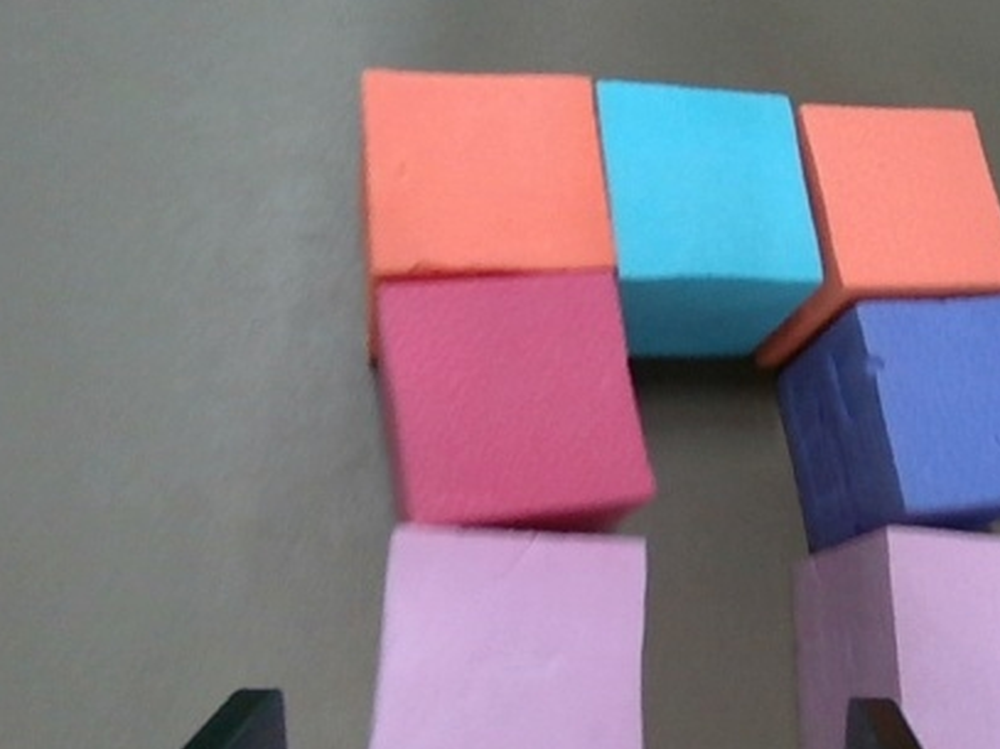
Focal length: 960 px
Is the red block at [514, 426]'s width under 4 cm?
A. Yes
B. No
-> B.
distance camera the pink block at [509, 683]
A. 20.8 cm
B. 38.3 cm
C. 70.5 cm
-> A.
As seen in the photo, which lies farther from the camera: the orange block at [907, 214] or the red block at [514, 426]?
A. the red block
B. the orange block
-> B.
